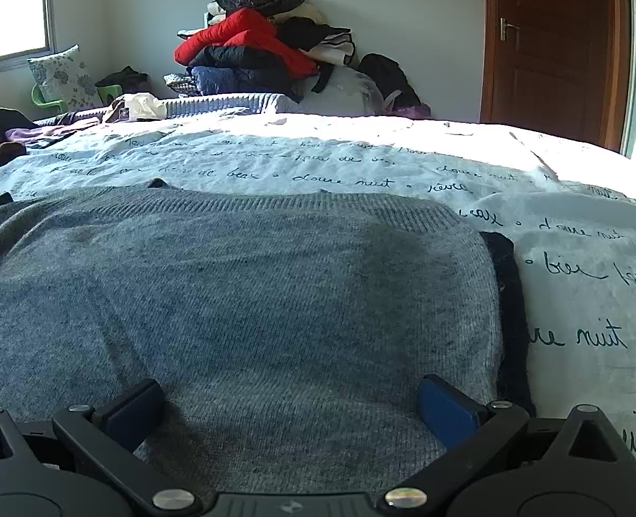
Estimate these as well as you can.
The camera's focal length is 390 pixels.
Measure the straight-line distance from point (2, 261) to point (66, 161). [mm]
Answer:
357 millimetres.
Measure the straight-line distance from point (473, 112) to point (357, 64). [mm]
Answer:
762 millimetres.
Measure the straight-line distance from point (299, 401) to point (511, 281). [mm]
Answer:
136 millimetres.
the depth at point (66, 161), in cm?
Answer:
51.3 centimetres.
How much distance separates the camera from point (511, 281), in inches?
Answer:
7.8 inches.
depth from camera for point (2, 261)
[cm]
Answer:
22.8 centimetres.
